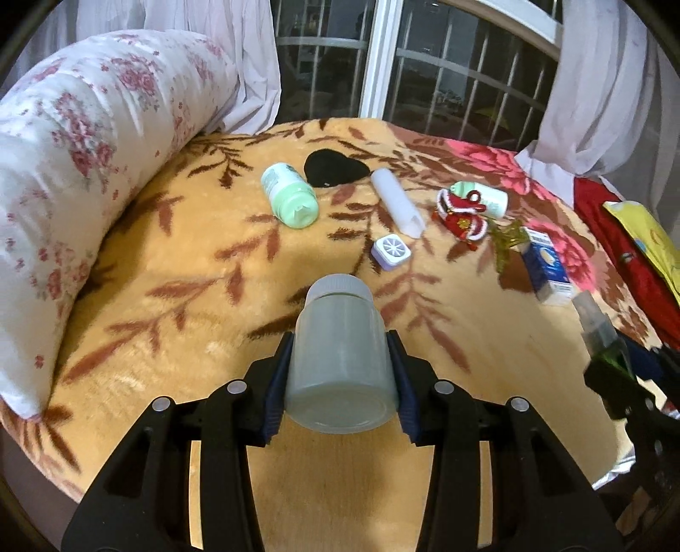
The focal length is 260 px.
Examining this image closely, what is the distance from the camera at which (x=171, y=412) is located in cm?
6.0

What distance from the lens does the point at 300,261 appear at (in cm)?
24.4

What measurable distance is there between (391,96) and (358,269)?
1.945 feet

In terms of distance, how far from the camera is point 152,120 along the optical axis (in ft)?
0.667

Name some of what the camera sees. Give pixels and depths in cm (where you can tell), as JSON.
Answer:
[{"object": "floral bolster pillow", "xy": [85, 149]}, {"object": "small square white case", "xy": [391, 251], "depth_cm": 25.1}, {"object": "white tube", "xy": [398, 202], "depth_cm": 28.9}, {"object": "pale grey plastic jar", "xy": [340, 353], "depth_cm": 8.8}, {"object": "green bottle", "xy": [291, 200], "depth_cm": 24.6}, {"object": "bed blanket", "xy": [170, 263], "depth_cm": 22.0}]

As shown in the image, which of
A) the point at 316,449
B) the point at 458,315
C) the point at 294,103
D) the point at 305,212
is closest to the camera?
the point at 316,449

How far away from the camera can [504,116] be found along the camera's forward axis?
571 millimetres

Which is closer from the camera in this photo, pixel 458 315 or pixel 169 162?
pixel 458 315

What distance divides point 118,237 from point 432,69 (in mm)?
772

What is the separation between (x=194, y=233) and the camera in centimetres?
24.6

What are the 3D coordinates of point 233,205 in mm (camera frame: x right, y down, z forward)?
(-128, -83, 282)

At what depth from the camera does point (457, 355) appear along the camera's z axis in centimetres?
18.5

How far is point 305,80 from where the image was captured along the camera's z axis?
21.45 inches

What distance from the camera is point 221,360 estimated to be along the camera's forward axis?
0.510 ft

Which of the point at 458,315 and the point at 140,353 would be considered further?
the point at 458,315

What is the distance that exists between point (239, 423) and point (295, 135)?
51.5 centimetres

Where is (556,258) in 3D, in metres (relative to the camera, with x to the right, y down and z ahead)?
(0.299, -0.024, 0.274)
